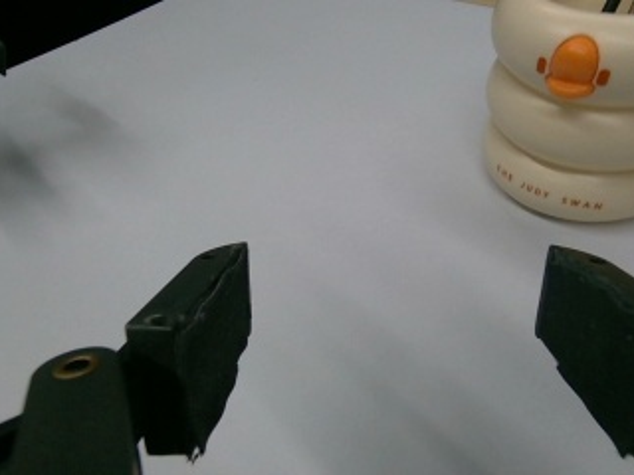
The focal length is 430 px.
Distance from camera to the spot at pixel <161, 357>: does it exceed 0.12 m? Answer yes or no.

No.

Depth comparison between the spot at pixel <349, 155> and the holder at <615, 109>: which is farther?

The spot at pixel <349, 155>.

